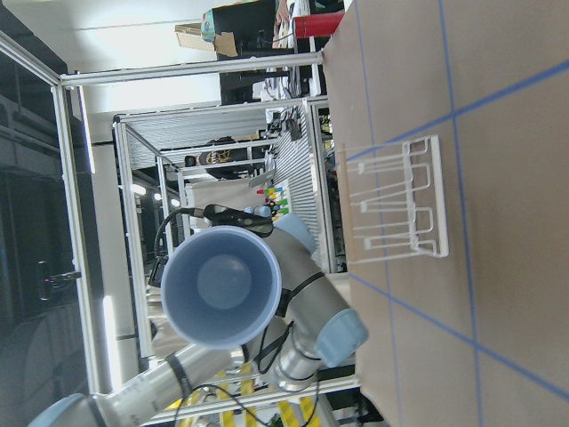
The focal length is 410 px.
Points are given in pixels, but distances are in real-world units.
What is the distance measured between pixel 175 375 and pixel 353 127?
0.87 m

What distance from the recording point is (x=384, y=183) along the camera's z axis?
42.01 inches

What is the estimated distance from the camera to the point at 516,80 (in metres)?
0.55

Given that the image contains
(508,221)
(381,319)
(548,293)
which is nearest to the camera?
(548,293)

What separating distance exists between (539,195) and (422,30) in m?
0.41

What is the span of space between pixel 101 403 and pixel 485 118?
0.74 metres

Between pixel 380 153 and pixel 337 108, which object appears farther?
pixel 337 108

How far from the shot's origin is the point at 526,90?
1.743ft

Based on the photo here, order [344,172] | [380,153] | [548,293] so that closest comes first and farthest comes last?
[548,293], [344,172], [380,153]

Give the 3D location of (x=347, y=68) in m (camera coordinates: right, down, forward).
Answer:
(0.188, -0.432, 1.238)

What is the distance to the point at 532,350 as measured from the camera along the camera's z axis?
585 millimetres

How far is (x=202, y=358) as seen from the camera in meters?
0.74

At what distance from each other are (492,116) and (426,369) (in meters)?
0.60

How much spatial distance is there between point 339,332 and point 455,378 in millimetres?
343

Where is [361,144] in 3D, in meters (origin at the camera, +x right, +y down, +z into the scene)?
(0.224, -0.198, 1.201)

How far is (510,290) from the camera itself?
0.62m

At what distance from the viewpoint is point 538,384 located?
1.898 feet

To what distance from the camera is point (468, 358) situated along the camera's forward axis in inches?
29.69

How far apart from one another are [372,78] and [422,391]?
2.565 feet

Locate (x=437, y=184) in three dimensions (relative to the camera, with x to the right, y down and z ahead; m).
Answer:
(0.291, -0.052, 0.781)

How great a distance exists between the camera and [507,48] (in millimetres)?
555

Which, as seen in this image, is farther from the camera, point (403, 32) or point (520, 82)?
point (403, 32)

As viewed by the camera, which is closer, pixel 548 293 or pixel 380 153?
pixel 548 293
